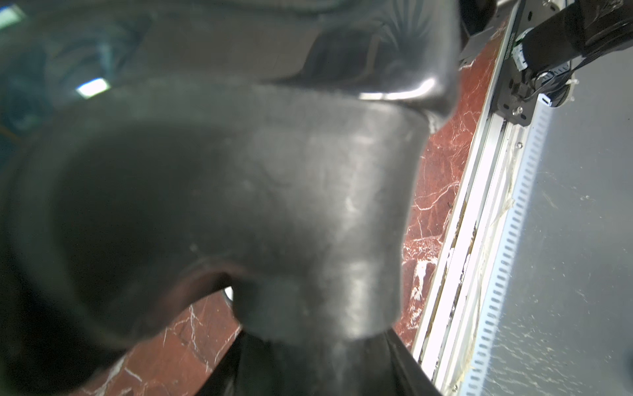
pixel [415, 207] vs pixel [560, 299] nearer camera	pixel [415, 207]
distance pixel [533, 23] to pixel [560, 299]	0.428 m
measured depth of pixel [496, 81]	0.347 m
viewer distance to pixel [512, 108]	0.343 m
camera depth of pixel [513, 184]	0.352 m
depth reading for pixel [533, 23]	0.359 m
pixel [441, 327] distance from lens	0.320 m
